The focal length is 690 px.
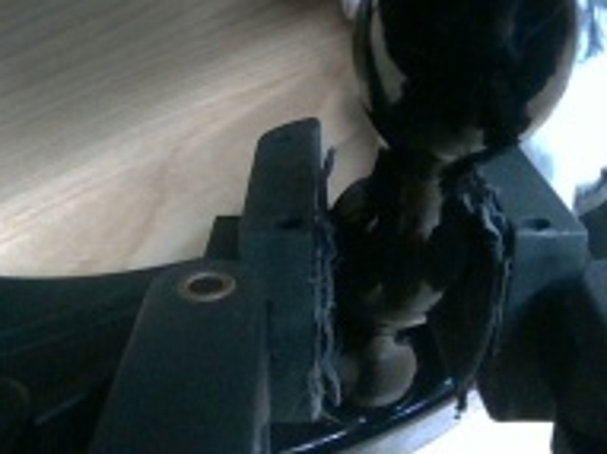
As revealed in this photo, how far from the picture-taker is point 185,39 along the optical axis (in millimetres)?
163

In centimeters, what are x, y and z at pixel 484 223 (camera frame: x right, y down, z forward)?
(2.2, 0.0, 8.2)

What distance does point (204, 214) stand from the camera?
0.448 feet

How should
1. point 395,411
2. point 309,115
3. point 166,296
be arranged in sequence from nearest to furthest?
1. point 166,296
2. point 395,411
3. point 309,115

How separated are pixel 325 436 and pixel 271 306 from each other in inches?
1.01

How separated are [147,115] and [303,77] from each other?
0.119 ft

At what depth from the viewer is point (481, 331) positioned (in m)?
0.084

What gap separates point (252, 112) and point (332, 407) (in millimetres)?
76

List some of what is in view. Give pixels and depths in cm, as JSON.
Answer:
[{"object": "glossy black beaded post", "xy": [471, 11], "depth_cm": 6.3}]

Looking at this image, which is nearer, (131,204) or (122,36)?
(131,204)

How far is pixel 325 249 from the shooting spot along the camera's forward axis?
0.086 metres

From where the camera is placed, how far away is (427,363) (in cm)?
10.1

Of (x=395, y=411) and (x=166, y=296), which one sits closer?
(x=166, y=296)

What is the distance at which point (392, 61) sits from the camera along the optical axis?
69mm

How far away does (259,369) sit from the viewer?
6.4 cm

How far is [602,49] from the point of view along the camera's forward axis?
11.8cm

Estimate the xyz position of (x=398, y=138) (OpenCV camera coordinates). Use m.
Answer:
(0.010, -0.010, 0.075)
